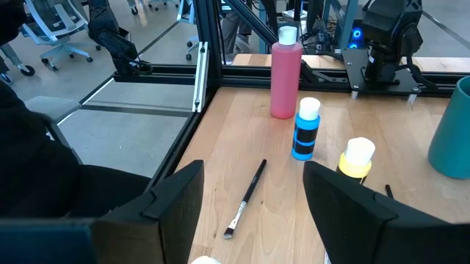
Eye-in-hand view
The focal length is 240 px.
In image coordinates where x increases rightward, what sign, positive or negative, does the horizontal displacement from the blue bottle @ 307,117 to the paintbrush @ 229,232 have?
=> negative
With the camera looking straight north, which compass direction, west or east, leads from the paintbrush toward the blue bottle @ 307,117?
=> east
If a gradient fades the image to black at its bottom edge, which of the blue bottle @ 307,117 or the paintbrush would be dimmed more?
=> the paintbrush
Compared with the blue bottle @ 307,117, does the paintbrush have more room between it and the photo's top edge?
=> yes
